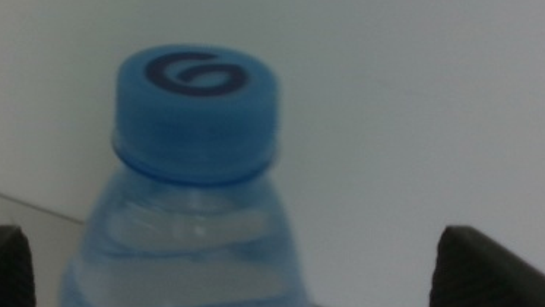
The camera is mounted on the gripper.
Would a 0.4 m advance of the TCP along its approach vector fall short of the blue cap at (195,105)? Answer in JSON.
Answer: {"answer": false}
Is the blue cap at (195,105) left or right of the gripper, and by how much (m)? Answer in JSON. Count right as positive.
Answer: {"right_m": -0.009}
